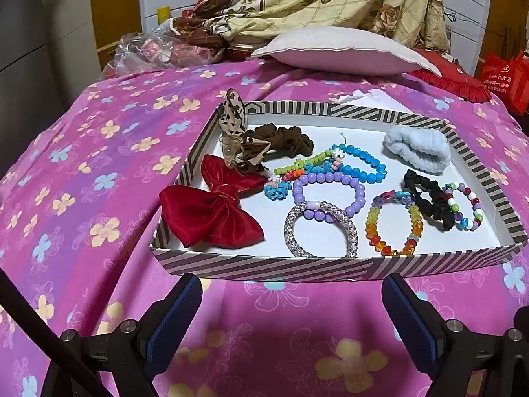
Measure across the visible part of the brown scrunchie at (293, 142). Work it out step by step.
True span: about 6.9 cm
Opposite edges: (257, 127), (312, 149)
Apparent span = sqrt((312 - 257)^2 + (149 - 127)^2) = 59 px
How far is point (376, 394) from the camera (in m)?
0.11
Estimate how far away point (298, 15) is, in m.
0.69
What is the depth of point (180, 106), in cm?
36.0
